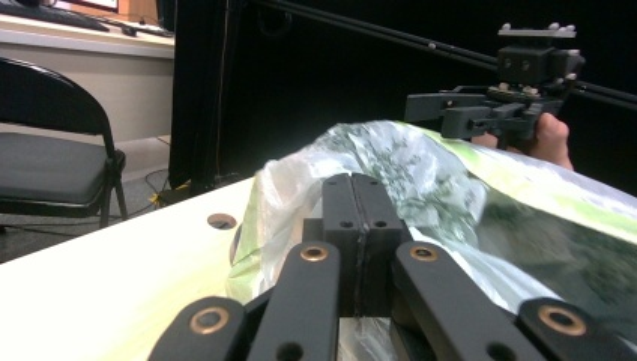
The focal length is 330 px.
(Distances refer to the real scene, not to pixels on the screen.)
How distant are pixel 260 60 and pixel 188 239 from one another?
1.22 meters

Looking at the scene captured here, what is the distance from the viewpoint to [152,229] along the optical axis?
19.37 inches

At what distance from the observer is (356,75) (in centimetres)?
131.5

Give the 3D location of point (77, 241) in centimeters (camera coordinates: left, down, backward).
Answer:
(32.3, 8.1, -43.2)

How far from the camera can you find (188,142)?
156.0 centimetres

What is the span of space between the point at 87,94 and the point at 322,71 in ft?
2.92

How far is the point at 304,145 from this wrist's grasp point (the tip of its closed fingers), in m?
1.42

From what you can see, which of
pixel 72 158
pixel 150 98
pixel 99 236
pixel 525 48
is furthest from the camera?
pixel 150 98

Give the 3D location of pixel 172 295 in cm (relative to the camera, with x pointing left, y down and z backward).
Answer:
(17.9, 14.0, -39.5)

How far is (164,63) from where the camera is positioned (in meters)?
1.58

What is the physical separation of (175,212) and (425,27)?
104.9 centimetres

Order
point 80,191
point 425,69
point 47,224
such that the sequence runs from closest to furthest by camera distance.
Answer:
point 80,191 → point 425,69 → point 47,224

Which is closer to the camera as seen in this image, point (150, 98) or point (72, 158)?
point (72, 158)

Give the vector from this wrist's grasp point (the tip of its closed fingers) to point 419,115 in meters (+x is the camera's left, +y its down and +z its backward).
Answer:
(-0.082, -0.067, -0.183)

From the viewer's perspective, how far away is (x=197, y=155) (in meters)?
1.63

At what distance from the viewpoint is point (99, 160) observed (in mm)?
1053

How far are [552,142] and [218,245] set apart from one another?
17.30 inches

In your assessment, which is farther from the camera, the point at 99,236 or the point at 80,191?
the point at 80,191

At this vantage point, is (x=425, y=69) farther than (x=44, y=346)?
Yes

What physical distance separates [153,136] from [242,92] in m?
0.54

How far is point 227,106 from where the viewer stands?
1647 mm

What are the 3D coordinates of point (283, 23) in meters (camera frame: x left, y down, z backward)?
(0.159, -0.691, -1.429)

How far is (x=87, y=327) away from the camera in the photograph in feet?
1.09

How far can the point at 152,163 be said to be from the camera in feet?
6.29

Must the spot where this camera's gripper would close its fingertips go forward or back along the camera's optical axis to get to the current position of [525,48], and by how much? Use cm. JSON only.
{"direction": "forward", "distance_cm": 17.3}

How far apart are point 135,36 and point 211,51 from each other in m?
0.39

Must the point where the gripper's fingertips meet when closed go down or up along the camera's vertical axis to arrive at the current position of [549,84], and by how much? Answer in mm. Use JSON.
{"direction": "up", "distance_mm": 93}
